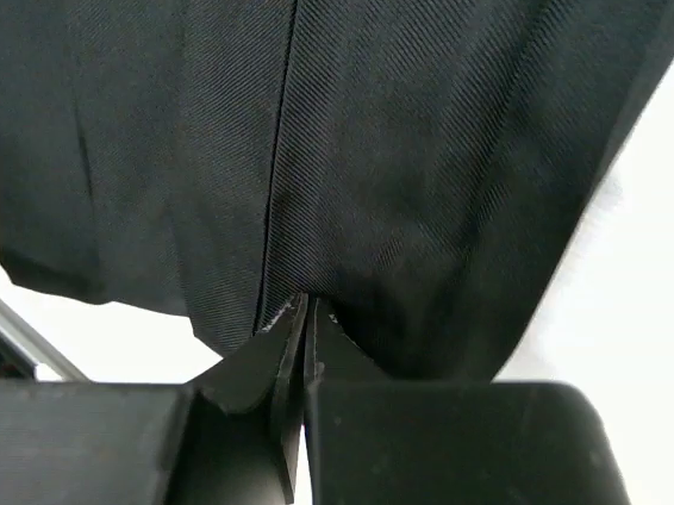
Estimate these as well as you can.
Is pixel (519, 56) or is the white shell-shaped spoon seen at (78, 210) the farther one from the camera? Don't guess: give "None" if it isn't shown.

None

